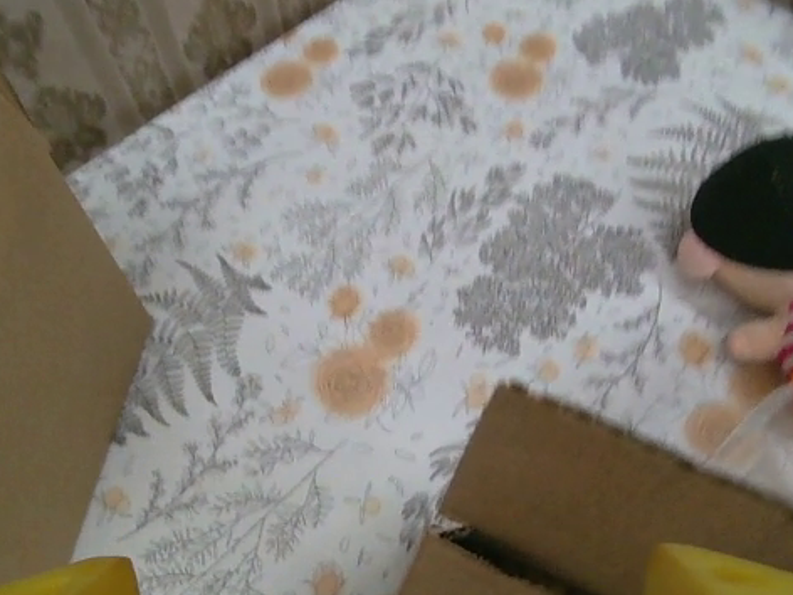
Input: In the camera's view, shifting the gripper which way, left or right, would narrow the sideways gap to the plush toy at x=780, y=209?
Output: right
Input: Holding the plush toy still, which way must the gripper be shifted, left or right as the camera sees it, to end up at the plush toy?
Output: right
